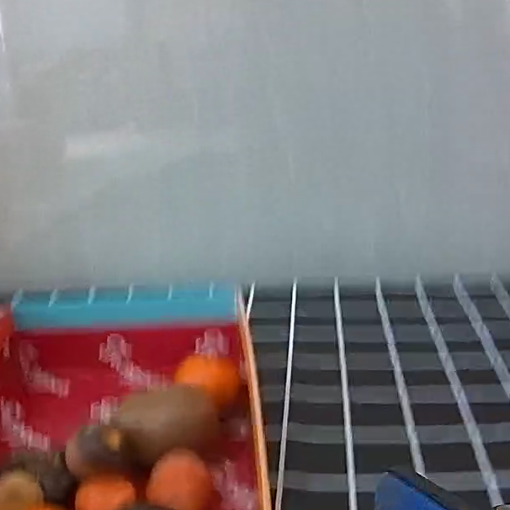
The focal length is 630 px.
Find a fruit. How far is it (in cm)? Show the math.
Location: (179, 480)
Edges: (153, 468), (213, 498)
Size in the image = √((213 − 153)² + (498 − 468)²) = 67 px
Physical size ≈ 3.2 cm
Distance from the camera = focal length × physical size / size in the image = 630 × 3.2 / 67 = 30.1 cm
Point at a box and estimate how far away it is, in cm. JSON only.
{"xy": [53, 363], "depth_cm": 45.6}
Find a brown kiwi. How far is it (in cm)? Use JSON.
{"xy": [95, 450], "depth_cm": 30.3}
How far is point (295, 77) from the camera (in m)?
0.55
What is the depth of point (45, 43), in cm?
58.2
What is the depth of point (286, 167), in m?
0.59
